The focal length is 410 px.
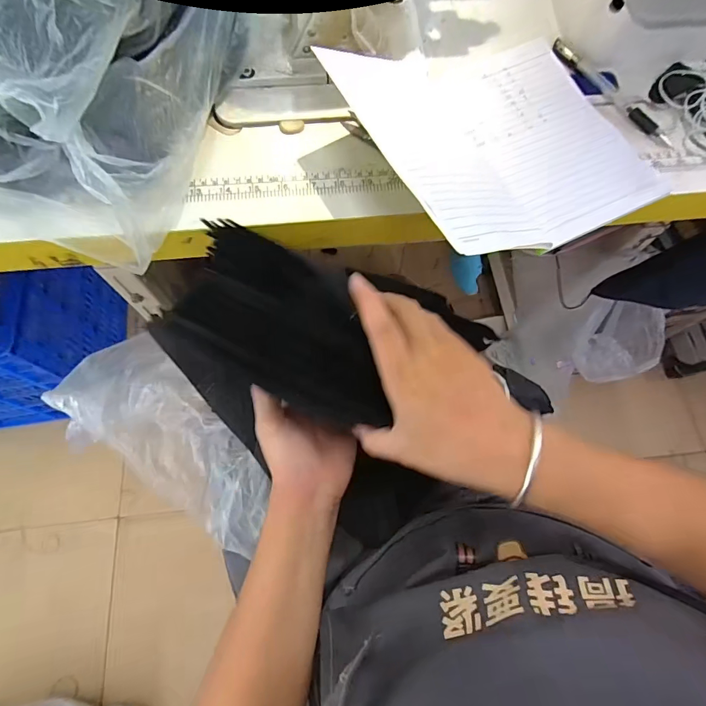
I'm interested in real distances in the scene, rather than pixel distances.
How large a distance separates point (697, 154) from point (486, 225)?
0.269 meters

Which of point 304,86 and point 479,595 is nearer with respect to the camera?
point 479,595

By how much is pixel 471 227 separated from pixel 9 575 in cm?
117.9

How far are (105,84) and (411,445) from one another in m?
0.342

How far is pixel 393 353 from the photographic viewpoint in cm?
25.0

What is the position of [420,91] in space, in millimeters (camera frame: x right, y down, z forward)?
(63, -245, 379)

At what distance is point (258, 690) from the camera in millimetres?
257

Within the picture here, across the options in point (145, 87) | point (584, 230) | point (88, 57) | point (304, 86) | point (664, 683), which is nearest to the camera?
point (664, 683)

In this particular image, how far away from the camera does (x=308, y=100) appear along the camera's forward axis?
15.21 inches

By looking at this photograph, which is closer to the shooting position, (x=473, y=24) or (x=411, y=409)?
(x=411, y=409)

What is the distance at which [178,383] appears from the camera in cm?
39.8

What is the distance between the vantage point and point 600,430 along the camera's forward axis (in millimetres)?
1121

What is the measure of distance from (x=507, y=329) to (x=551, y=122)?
2.253 ft

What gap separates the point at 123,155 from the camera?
12.39 inches

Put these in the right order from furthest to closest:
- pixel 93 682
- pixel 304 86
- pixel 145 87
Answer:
pixel 93 682
pixel 304 86
pixel 145 87

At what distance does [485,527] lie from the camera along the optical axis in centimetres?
32.9

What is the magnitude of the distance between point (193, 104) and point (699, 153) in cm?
46.4

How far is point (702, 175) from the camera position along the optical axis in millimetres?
374

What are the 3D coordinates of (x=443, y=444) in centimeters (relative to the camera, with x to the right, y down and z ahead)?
(5.4, 5.5, 24.2)

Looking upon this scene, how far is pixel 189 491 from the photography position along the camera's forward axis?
1.268ft

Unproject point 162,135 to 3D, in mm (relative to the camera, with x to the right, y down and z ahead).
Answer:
(-147, -168, 314)

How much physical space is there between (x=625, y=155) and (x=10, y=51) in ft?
1.618

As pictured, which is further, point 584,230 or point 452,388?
point 584,230
